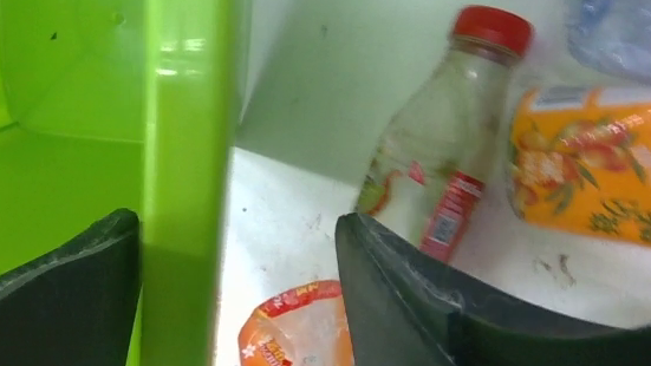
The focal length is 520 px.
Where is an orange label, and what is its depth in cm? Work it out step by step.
Position in the image: (631, 159)
Opposite edges: (632, 87), (632, 241)
Size in pixels = 241 − 87 = 154 px
Physical size ≈ 5.8 cm
Distance from the camera = focal length × physical size / size in pixels = 520 × 5.8 / 154 = 19.6 cm
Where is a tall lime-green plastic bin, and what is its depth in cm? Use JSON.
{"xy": [1, 14], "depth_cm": 39.8}
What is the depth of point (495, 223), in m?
0.278
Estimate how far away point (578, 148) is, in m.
0.193
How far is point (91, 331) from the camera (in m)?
0.101
